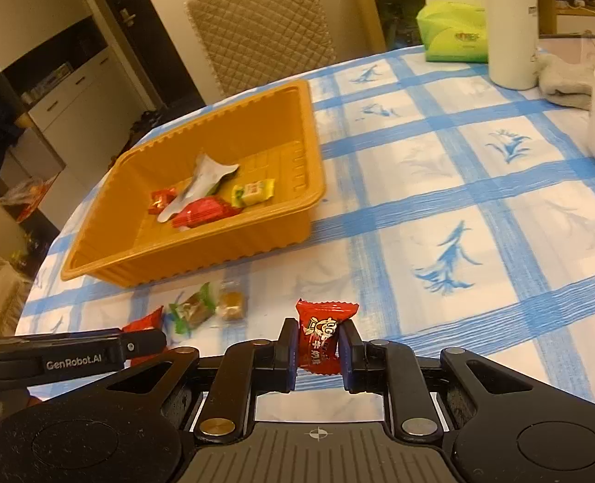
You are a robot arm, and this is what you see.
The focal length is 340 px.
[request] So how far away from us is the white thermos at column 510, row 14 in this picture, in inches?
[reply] around 10.7 inches
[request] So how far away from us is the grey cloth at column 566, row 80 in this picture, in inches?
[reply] around 10.9 inches
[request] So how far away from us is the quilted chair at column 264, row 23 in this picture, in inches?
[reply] around 38.2 inches
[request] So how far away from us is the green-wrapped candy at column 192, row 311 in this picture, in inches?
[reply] around 10.7 inches
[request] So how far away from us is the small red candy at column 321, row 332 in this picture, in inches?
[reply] around 5.2 inches
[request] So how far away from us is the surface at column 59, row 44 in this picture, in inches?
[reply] around 75.6 inches
